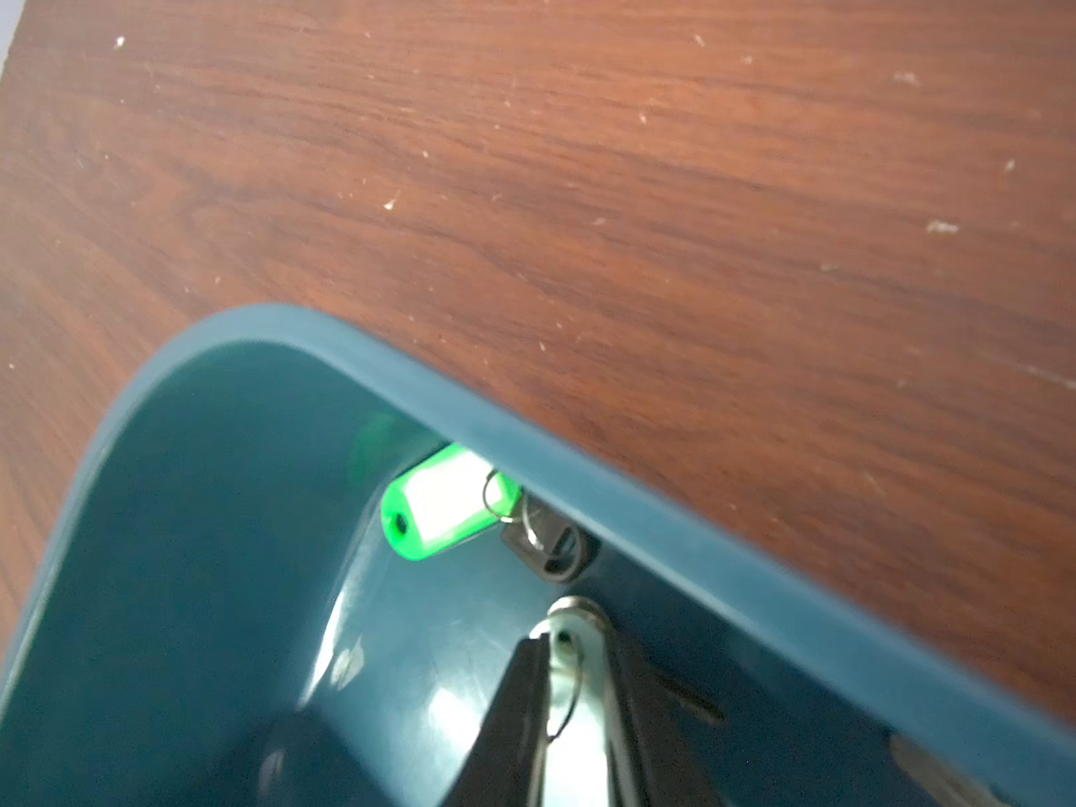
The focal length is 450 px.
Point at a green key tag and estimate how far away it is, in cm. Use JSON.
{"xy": [435, 511], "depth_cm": 11.5}
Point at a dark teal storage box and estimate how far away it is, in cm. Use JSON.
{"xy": [228, 606], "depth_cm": 10.7}
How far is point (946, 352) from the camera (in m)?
0.091
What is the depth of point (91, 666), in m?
0.089
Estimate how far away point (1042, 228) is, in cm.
8.8
